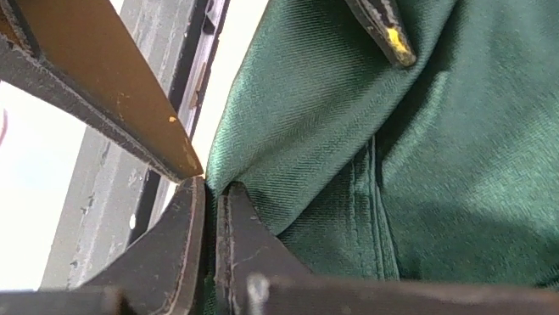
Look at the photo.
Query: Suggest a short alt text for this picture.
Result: Gripper close to green cloth
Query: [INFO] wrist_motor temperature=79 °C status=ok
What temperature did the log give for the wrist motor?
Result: 79 °C
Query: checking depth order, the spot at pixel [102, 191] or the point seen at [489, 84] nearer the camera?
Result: the point seen at [489, 84]
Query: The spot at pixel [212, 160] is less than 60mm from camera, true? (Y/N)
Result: N
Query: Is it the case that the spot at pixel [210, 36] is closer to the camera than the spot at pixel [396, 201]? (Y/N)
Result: N
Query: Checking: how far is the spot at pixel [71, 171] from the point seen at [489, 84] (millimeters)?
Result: about 325mm
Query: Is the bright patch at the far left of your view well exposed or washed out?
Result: Washed out
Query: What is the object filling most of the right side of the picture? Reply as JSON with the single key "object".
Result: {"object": "dark green fabric"}
